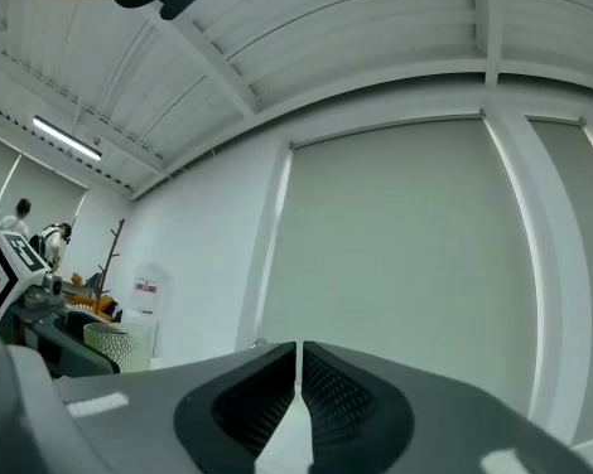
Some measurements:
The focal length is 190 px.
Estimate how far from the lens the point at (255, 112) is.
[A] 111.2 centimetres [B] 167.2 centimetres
B

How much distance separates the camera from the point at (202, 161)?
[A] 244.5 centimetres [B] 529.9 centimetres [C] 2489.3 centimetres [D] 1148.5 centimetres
A

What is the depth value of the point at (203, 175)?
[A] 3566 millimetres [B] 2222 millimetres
B

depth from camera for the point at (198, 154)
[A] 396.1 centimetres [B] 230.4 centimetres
B

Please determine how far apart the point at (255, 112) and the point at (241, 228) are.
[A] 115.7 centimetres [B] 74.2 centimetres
A

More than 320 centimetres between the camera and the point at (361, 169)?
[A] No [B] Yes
A

